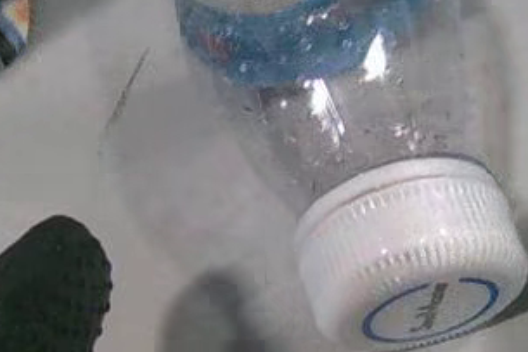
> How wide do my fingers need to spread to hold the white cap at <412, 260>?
Approx. 3 centimeters
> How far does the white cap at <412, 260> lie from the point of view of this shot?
Approx. 9 centimeters
